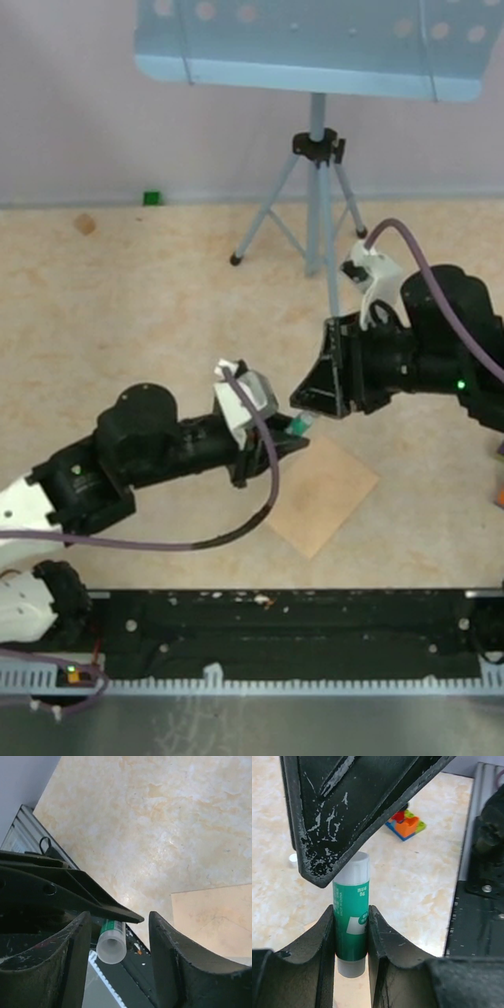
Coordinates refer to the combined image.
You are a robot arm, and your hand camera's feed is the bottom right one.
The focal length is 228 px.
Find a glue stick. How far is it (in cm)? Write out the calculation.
Position in the image: (351, 929)
Edges: (334, 914), (367, 914)
Size in pixels = 367 − 334 = 33 px
Real size ≈ 1.8 cm
Distance from the camera = focal length × real size / size in pixels = 228 × 1.8 / 33 = 12.4 cm
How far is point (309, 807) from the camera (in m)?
0.081
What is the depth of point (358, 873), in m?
0.108
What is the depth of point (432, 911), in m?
0.398
